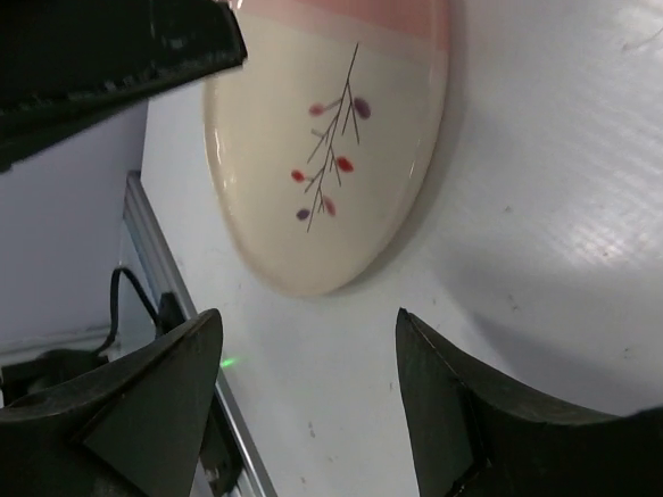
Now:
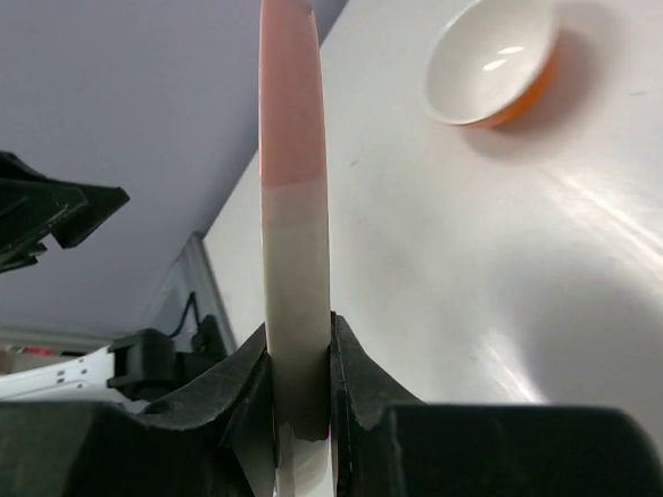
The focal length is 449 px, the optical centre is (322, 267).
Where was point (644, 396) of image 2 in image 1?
out of view
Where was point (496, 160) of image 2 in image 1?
out of view
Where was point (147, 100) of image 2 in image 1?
out of view
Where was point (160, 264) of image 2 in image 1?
[100, 231]
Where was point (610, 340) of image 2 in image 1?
out of view
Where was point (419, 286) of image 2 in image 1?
[527, 162]
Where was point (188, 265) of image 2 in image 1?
[132, 224]
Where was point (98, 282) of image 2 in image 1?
[25, 277]
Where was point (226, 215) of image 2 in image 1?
[152, 135]
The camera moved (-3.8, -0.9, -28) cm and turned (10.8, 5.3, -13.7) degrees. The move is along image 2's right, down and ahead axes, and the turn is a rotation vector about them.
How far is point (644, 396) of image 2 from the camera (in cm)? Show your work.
Match in image 1: out of view, so can't triangulate
Depth ~ 27.9 cm
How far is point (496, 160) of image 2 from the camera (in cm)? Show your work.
Match in image 1: out of view, so can't triangulate
Depth ~ 39.5 cm
